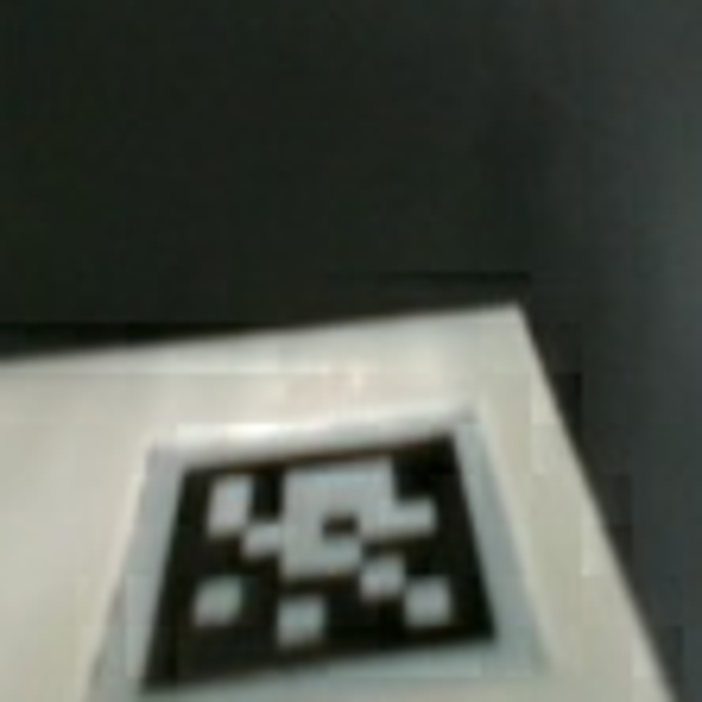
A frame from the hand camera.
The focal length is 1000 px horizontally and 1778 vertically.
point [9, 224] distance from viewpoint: 8.7 cm
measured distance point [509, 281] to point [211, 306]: 2.6 cm
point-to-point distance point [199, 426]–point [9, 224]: 2.2 cm
